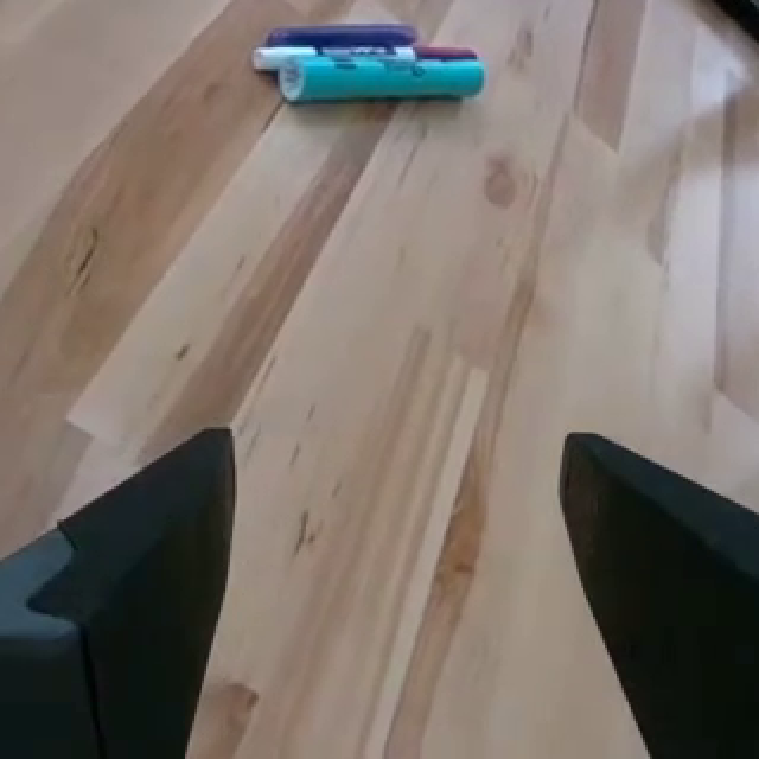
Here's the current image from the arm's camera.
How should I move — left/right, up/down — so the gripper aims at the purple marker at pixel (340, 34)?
12 mm to the left / 67 mm up
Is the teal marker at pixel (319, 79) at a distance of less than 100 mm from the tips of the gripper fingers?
No
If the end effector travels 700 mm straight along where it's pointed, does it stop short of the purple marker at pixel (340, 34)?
No
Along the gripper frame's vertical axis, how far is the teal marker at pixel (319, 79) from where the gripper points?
48 mm up
